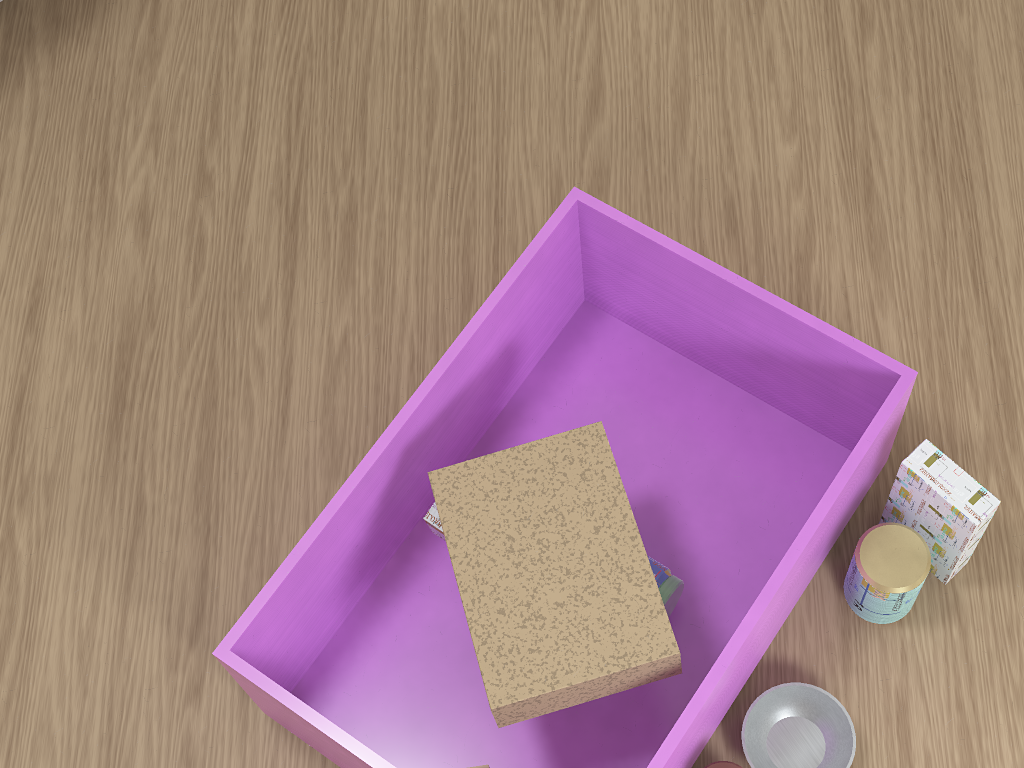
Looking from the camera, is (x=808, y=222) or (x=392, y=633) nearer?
(x=392, y=633)

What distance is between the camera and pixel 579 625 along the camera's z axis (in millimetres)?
1442

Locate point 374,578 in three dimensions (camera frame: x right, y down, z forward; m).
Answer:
(-0.148, 0.209, 1.703)

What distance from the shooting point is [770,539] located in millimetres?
1693

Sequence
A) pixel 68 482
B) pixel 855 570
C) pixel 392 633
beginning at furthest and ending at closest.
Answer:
pixel 68 482, pixel 392 633, pixel 855 570

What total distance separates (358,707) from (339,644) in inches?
2.83

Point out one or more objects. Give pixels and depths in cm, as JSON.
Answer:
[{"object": "box", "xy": [940, 507], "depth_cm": 153.7}, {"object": "can", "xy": [886, 572], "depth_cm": 155.7}]

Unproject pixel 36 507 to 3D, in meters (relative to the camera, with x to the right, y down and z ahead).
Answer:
(-0.535, 0.139, 1.779)

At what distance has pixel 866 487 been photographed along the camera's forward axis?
167.6 centimetres

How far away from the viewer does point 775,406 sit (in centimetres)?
175.6

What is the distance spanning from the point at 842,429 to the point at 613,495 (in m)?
0.331

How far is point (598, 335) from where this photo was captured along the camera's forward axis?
1.816 m

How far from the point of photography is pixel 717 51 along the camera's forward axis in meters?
1.980

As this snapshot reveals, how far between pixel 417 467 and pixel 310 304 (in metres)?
0.321

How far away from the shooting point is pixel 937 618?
164.5 cm

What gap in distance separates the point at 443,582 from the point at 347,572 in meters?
0.125

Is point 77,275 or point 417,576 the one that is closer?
point 417,576

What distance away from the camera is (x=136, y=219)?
1.937 meters
